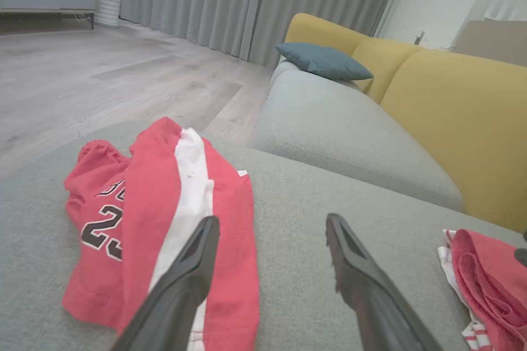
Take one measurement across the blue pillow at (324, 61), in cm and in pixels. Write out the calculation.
Physical span ≈ 64.0 cm
Endpoints: (277, 46), (372, 76)
Apparent span = √((372 - 277)² + (76 - 46)²) = 100 px
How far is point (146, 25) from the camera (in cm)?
331.4
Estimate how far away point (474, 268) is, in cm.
26.2
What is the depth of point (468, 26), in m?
1.47
